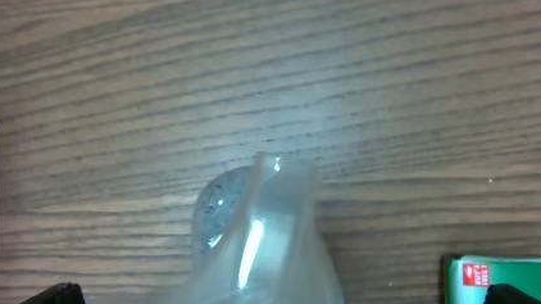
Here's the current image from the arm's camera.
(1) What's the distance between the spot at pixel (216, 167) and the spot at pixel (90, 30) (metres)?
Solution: 0.118 m
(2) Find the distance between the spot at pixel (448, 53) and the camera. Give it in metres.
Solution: 0.242 m
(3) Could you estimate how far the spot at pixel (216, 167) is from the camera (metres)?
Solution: 0.247 m
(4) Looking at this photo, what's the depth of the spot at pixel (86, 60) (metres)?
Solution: 0.259 m
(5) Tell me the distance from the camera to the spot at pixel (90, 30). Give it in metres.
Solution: 0.261 m
